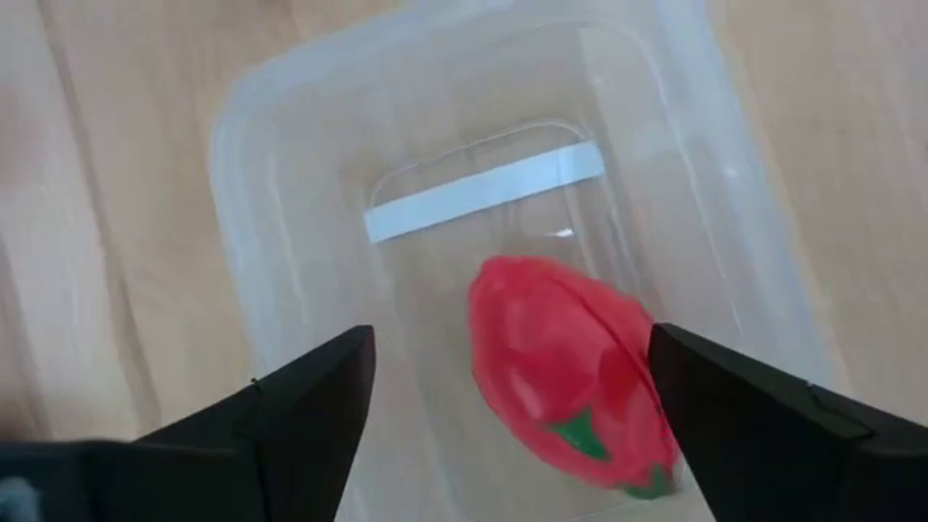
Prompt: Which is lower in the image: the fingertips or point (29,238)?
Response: the fingertips

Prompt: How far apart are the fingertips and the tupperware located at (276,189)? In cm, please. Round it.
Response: 11

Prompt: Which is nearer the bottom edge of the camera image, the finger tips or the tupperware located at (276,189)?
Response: the finger tips

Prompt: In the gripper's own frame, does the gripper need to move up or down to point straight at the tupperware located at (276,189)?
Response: up

